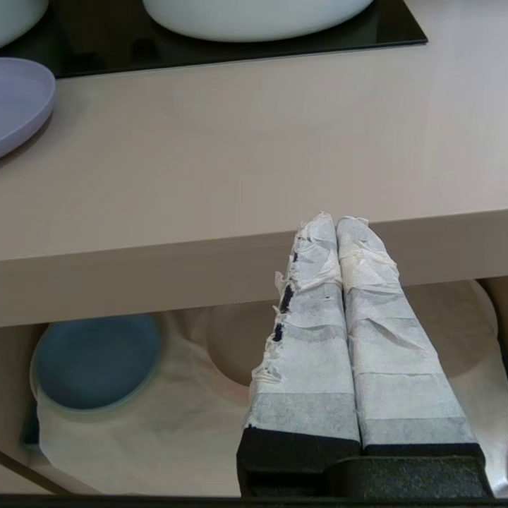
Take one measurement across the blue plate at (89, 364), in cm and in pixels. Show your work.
True span ≈ 19.7 cm
Edge pixels: (34, 370), (159, 358)
Apparent span = √((159 − 34)² + (370 − 358)²) = 126 px
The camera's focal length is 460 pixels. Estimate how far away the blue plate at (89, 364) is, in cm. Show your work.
Depth = focal length × true span / apparent span = 460 × 19.7 / 126 = 71.9 cm
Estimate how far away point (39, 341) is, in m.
0.73
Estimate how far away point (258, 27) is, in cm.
51.1
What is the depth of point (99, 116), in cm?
45.2
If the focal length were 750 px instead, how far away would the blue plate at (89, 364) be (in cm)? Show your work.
Depth = focal length × true span / apparent span = 750 × 19.7 / 126 = 117.3 cm
